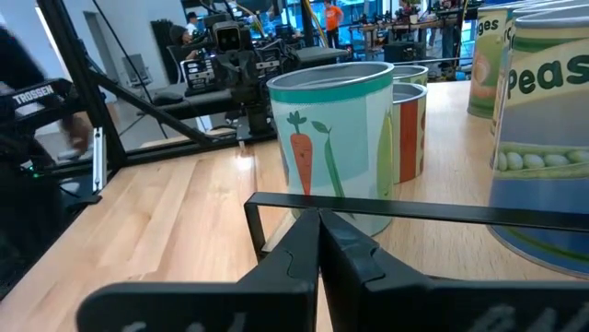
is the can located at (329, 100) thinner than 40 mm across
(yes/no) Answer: no
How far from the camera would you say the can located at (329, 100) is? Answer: 133 mm
